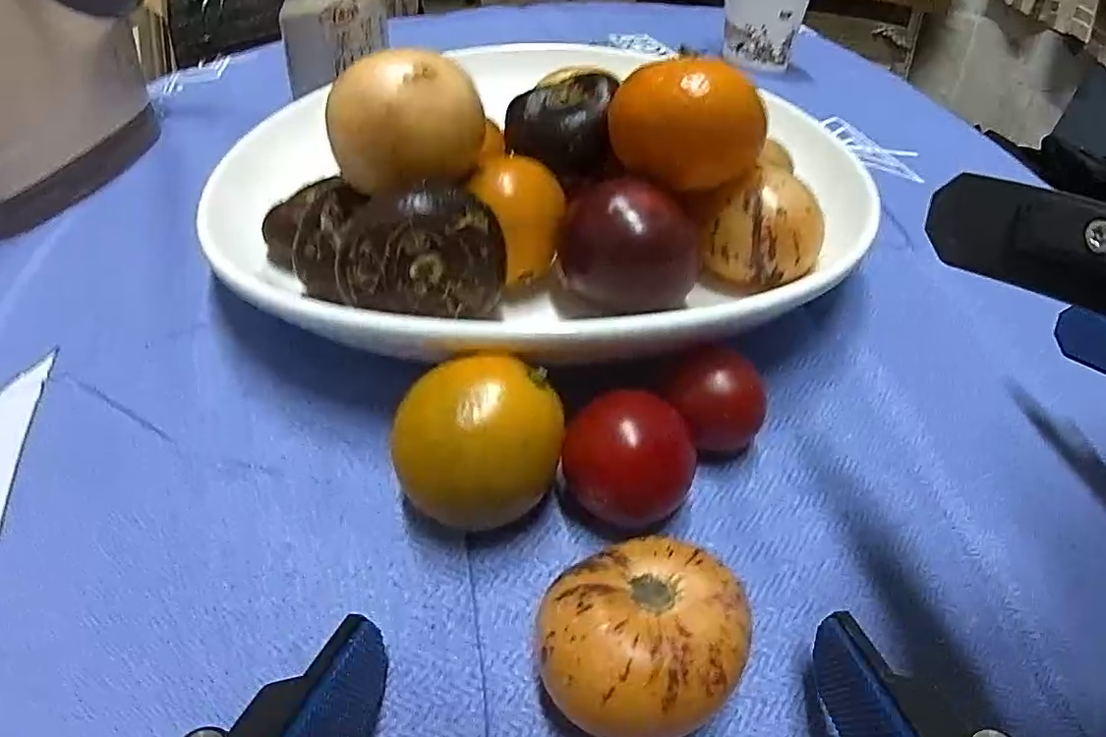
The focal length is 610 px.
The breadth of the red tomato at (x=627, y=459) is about three centimetres.
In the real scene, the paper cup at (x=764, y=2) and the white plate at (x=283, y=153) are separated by thirty-five centimetres, point to point.
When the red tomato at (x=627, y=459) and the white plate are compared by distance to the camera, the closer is the red tomato.
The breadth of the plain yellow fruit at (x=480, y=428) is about four centimetres.
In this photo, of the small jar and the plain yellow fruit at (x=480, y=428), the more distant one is the small jar.
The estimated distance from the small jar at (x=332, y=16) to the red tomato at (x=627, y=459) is thirty-one centimetres.
